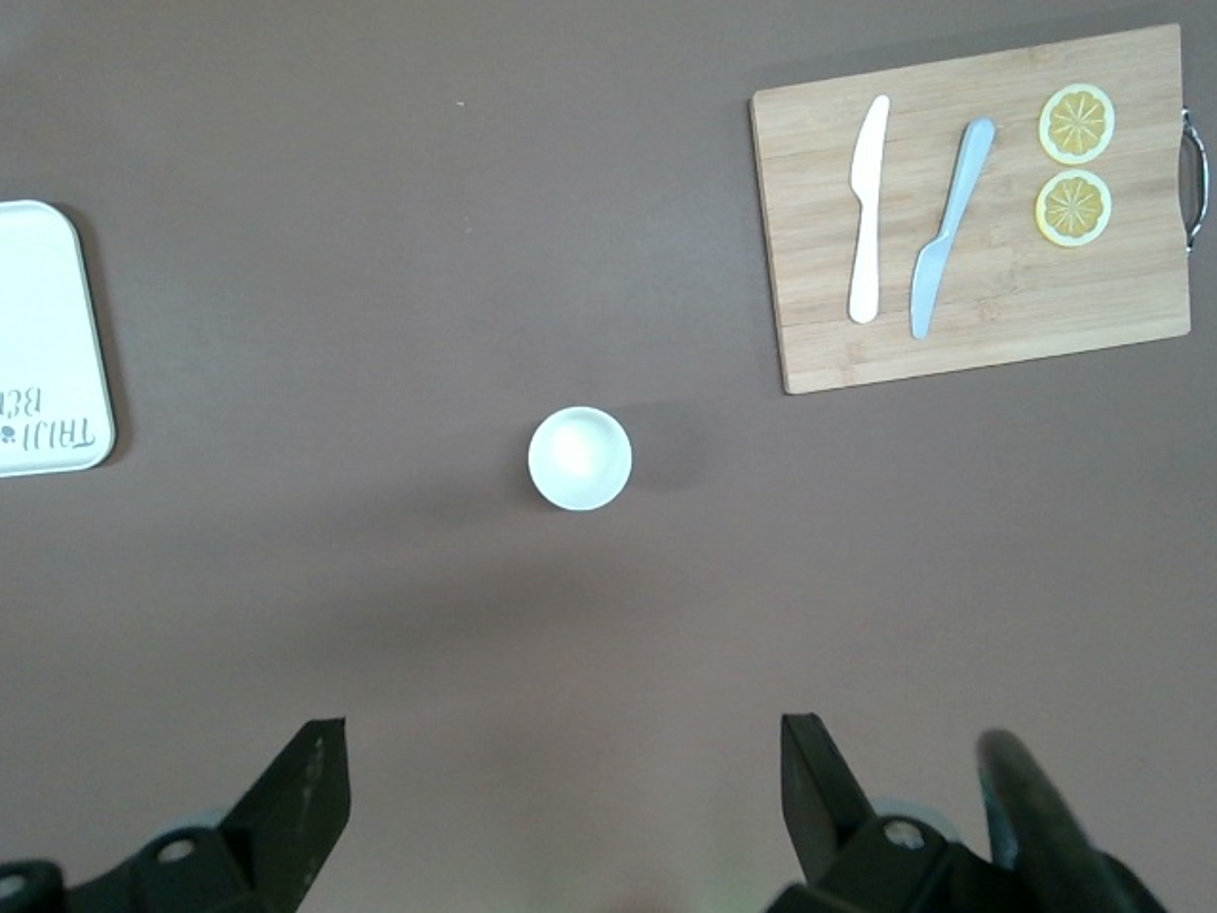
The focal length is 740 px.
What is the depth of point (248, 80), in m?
0.582
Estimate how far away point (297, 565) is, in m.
0.634
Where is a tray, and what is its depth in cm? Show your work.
Pixel: (46, 343)
Endpoints: (58, 210), (58, 472)
Span in the image = 472 - 210 = 262 px
True span ≈ 21.6 cm
Distance = focal length × true span / span in the image = 740 × 21.6 / 262 = 61.0 cm
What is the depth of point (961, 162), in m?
0.570
